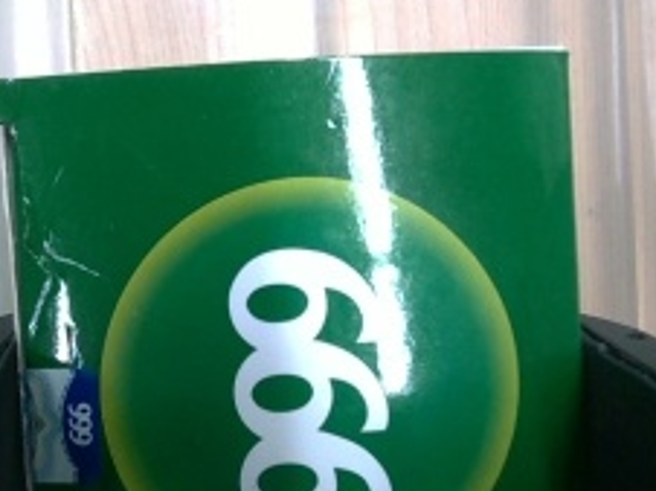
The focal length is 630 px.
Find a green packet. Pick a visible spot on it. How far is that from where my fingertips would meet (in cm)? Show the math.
Where the fingertips would meet: at (286, 341), depth ≈ 11.2 cm
Green packet: at (294, 225), depth ≈ 7.6 cm
Forward = object depth - fingertip depth = 7.6 - 11.2 = -3.6 cm
Right of the fingertips ≈ -0.2 cm
Down from the fingertips ≈ -1.6 cm
Straight-line distance = √(forward² + right² + down²) = √((-3.6)² + (-0.2)² + (-1.6)²) = 3.9 cm
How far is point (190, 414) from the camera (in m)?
0.079
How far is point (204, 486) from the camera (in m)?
0.080
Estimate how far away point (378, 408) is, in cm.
7.9
